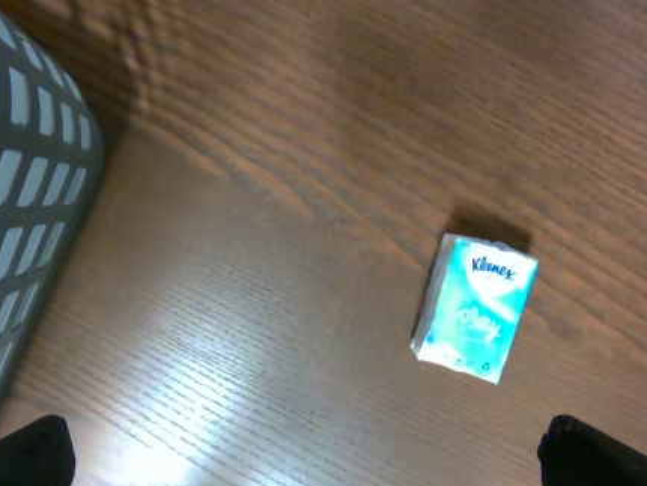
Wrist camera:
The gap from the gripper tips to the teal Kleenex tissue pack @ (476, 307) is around 204 mm.
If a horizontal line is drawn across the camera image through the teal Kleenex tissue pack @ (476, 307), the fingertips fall below it.
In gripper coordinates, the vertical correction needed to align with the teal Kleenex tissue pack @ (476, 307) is 66 mm down.
